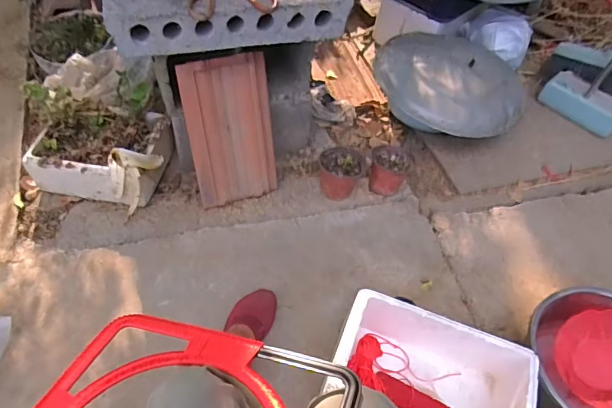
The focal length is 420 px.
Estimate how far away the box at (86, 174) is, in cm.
108.1
